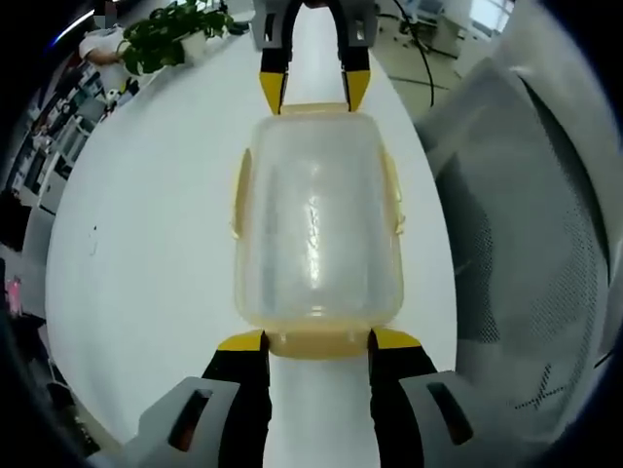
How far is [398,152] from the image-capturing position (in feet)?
0.79

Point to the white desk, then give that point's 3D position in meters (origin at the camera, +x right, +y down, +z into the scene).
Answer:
(147, 253), at (-0.229, 0.026, 0.210)

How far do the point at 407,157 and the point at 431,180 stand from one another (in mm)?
44

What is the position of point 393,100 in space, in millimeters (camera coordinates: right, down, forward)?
(129, -224, 276)

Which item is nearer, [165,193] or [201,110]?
[165,193]

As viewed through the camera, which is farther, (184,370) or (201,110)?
(201,110)

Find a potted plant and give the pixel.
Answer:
[169, 29]

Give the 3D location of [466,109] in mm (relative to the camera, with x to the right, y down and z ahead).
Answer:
(197, -165, 179)

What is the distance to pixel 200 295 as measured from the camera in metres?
0.19

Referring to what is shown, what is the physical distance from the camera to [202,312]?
187 millimetres

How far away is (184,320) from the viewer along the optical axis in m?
0.18

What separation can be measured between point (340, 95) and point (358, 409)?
42.6 centimetres

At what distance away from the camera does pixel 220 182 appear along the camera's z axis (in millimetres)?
235

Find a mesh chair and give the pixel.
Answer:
(526, 225)

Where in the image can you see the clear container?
(316, 219)

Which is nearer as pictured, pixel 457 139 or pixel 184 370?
pixel 184 370

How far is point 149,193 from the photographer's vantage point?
0.787 feet

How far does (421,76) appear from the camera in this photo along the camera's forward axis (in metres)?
1.56

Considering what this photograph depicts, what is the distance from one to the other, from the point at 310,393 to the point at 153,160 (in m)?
0.42

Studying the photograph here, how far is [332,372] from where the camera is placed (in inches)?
6.51

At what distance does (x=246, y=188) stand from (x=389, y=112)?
0.851 ft
